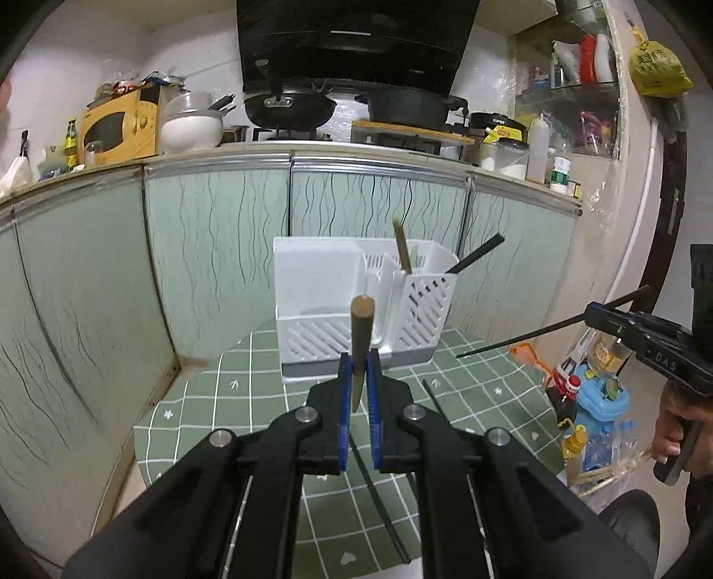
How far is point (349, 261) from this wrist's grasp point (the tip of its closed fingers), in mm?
207

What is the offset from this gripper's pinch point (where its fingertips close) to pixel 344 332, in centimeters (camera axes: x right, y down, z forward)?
(-1.5, 1.3, 21.6)

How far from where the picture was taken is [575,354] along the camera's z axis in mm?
669

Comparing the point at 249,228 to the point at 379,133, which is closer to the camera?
the point at 249,228

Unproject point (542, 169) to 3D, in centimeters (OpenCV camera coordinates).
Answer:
(59.0, -39.8, 65.8)

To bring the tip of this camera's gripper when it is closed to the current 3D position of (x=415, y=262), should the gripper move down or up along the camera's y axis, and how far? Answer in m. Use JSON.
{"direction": "up", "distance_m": 0.086}

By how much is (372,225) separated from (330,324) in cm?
40.3

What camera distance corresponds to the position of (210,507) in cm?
4.2

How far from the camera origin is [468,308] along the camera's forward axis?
0.78 metres

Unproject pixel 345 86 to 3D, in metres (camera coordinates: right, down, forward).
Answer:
(-0.047, -0.894, 0.924)

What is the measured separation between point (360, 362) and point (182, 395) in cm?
33.0

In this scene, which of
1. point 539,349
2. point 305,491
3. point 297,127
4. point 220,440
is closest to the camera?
point 220,440

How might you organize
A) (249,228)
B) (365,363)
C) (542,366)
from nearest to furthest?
(365,363)
(249,228)
(542,366)

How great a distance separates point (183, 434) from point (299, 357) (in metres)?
0.19

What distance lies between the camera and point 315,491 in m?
0.23

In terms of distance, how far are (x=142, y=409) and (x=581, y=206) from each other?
60.88 inches

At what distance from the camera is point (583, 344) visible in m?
0.66

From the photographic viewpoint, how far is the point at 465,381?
0.40m

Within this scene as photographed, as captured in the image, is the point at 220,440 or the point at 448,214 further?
the point at 448,214

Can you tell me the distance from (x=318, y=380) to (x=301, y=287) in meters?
0.14

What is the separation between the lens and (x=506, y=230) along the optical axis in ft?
2.20

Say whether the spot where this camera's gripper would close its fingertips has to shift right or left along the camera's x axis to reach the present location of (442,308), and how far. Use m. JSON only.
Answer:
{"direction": "right", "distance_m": 0.123}

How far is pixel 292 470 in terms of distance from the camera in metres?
0.06

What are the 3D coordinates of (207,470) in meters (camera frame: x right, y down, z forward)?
(-0.038, 0.045, 0.052)

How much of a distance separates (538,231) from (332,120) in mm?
932

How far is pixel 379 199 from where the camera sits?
0.64m

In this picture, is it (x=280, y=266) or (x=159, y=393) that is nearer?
(x=280, y=266)
